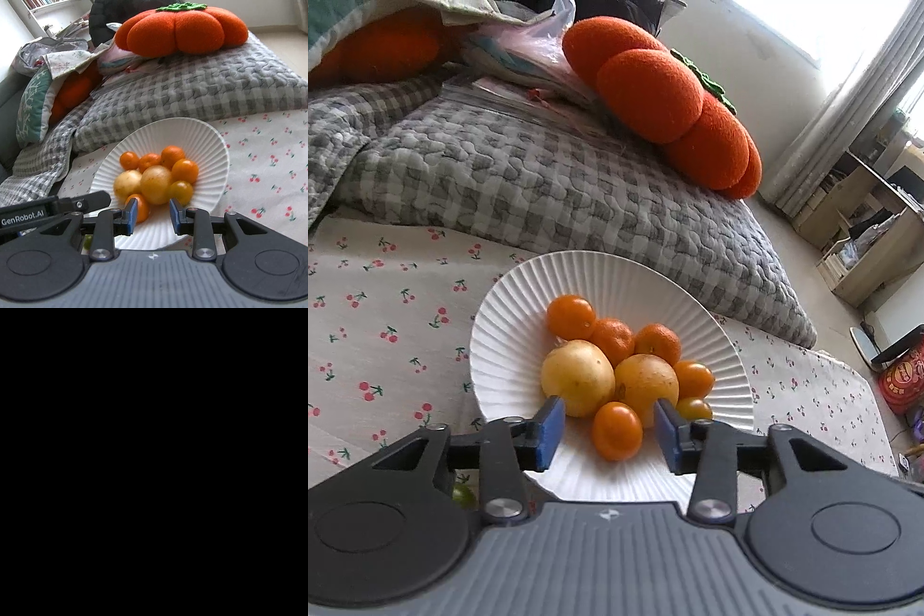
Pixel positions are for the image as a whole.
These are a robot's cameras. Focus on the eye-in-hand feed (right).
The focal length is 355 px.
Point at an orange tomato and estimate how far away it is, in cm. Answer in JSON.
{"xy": [616, 429], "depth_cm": 19.8}
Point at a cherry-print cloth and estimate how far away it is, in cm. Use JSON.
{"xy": [358, 340], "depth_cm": 19.9}
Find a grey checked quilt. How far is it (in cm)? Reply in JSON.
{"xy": [525, 189], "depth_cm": 29.2}
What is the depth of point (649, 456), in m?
0.220
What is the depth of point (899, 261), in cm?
149.9
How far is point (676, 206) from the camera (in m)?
0.365
